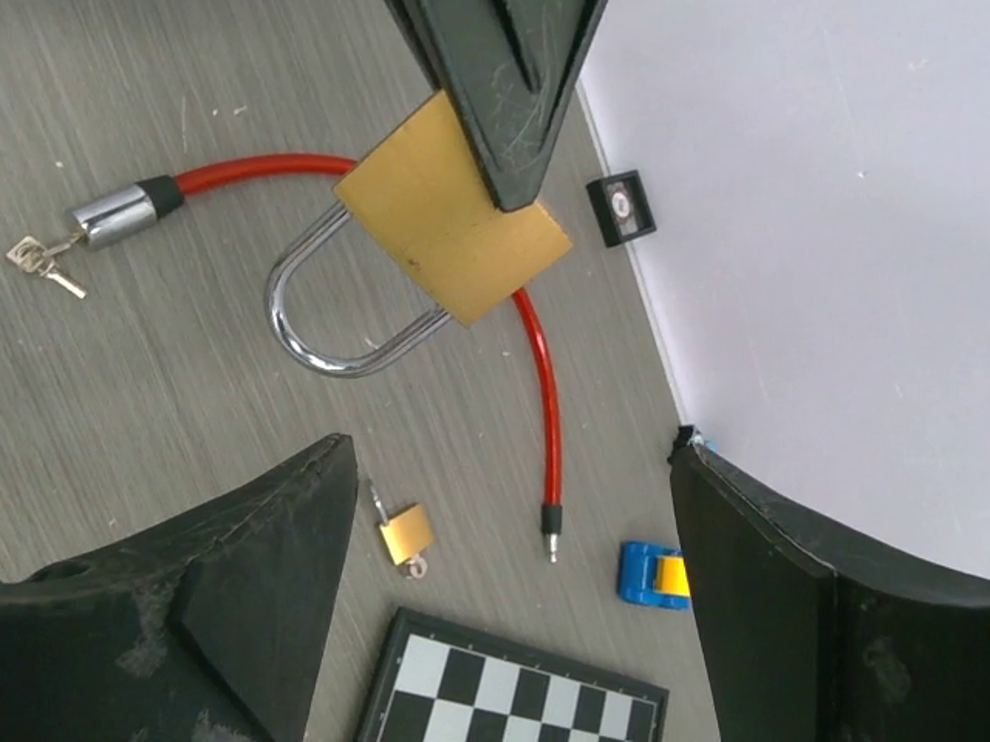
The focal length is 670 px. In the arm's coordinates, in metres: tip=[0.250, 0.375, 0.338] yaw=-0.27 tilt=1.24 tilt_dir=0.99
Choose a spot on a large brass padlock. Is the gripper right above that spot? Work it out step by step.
Large brass padlock: at (455, 209)
Where the gripper would land: (154, 499)
Error right in the picture ≈ 0.016 m
Error up in the picture ≈ 0.083 m
Picture right, in the arm's axes = (cos(yaw), sin(yaw)) = (cos(-0.27), sin(-0.27)) = (0.964, -0.267)
Picture up, in the arm's axes = (-sin(yaw), cos(yaw)) = (0.267, 0.964)
Move = error right × picture right + error up × picture up = 0.016 × (0.964, -0.267) + 0.083 × (0.267, 0.964) = (0.038, 0.076) m
Target = tip + move = (0.250, 0.375) + (0.038, 0.076) = (0.288, 0.451) m
Distance to move = √(0.038² + 0.076²) = 0.085 m
Lined up (within 0.02 m)? 0.085 ≥ 0.02, so no
